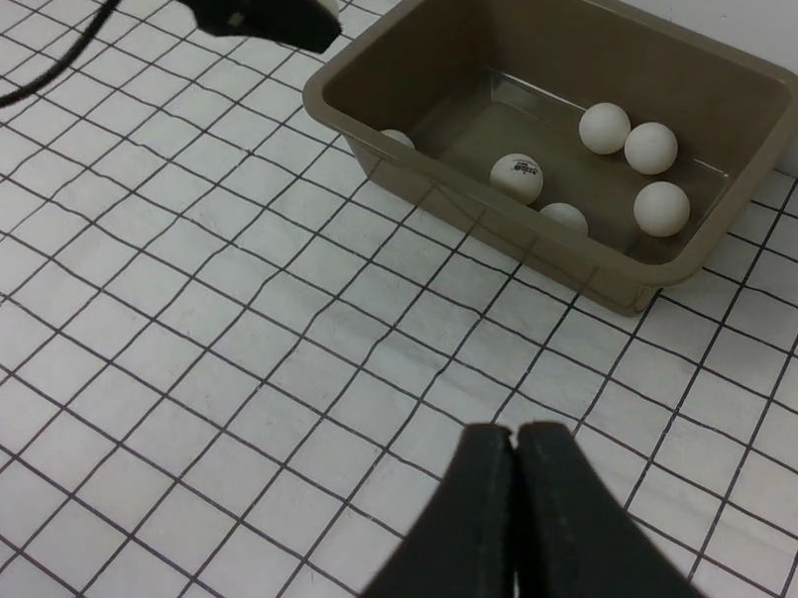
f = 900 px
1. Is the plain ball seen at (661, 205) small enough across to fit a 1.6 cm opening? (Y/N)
N
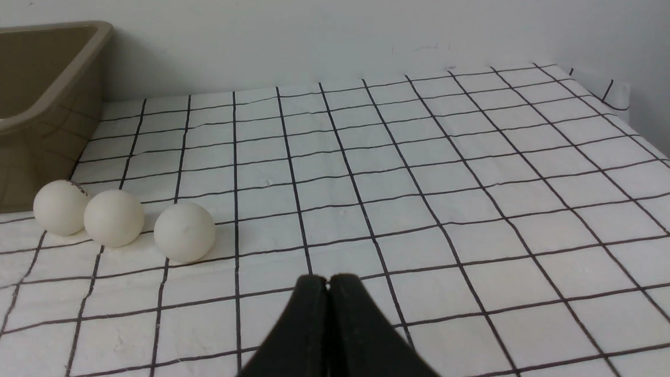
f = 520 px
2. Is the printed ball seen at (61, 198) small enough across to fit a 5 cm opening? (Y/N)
Y
